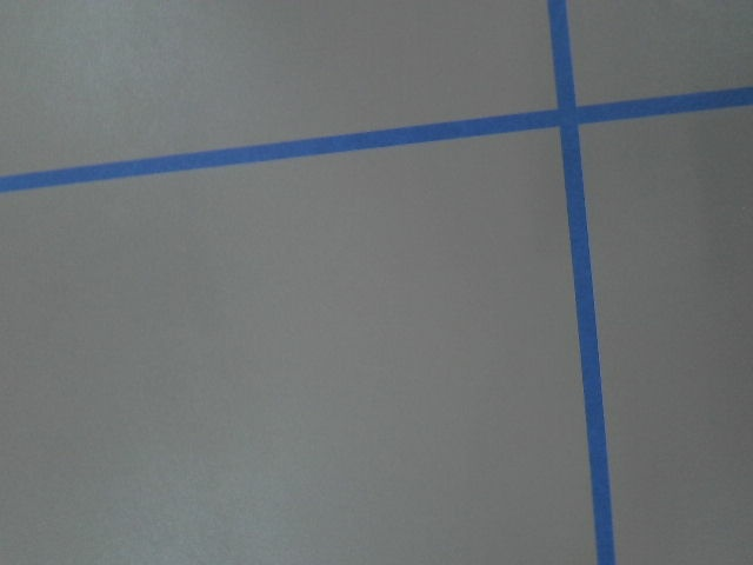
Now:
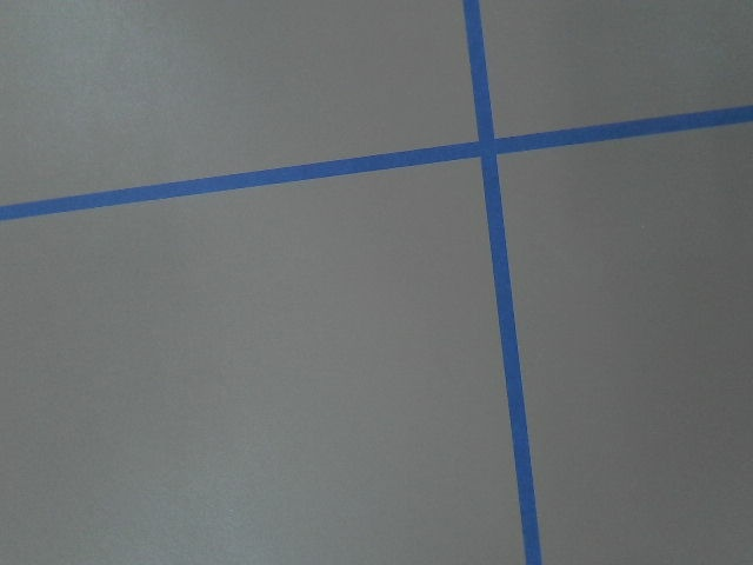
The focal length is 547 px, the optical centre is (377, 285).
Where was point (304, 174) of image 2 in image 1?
[358, 144]
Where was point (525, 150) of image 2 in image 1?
[611, 119]
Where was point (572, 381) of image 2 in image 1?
[657, 381]
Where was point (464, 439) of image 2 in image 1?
[533, 443]
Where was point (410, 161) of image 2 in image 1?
[479, 131]
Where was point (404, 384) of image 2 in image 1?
[467, 380]
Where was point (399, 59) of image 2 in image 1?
[469, 14]
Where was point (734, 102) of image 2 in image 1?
out of view
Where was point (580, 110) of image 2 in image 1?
[676, 74]
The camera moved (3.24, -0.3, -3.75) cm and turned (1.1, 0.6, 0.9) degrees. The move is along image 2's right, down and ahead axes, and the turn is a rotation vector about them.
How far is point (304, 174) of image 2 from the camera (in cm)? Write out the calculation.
Same point in image 1: (358, 144)
Lens distortion: small
Without the rotation = (358, 144) rotated by (-1.1, -0.6, -0.9) degrees = (350, 155)
Shift in x = 350 - 304 = 46 px
Pixels from centre = 350 - 377 = -27 px
Depth = (focal length * move right - pixels from centre * move ahead) / shift = (547 * 3.24 - (-27) * (-3.75)) / 46 = (1772.28 - 101.25) / 46 = 1671.03 / 46 = 36.3 cm
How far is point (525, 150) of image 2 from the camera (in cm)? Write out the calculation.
Same point in image 1: (611, 119)
Lens distortion: small
Without the rotation = (611, 119) rotated by (-1.1, -0.6, -0.9) degrees = (600, 128)
Shift in x = 600 - 525 = 75 px
Pixels from centre = 600 - 377 = 223 px
Depth = (focal length * move right - pixels from centre * move ahead) / shift = (547 * 3.24 - 223 * (-3.75)) / 75 = (1772.28 - (-836.25)) / 75 = 2608.53 / 75 = 34.8 cm
